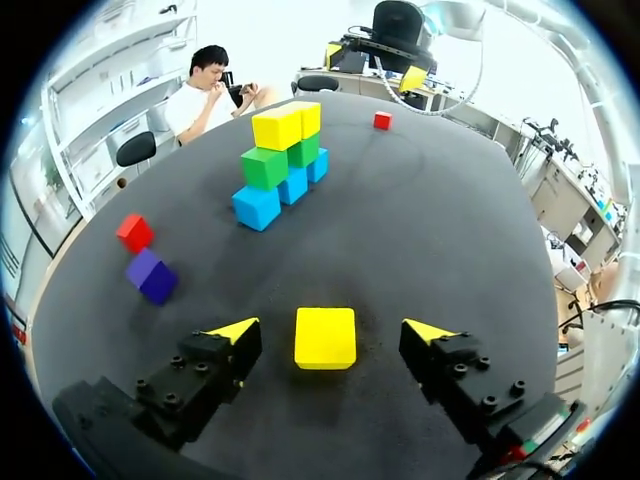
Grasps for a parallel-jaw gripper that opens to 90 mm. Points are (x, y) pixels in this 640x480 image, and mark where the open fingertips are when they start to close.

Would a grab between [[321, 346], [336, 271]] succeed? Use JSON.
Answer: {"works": false, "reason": "finger_hits_object"}

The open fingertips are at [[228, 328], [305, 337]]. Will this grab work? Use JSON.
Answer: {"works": false, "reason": "finger_hits_object"}

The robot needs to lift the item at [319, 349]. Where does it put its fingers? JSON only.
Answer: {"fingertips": [[282, 342], [366, 344]]}

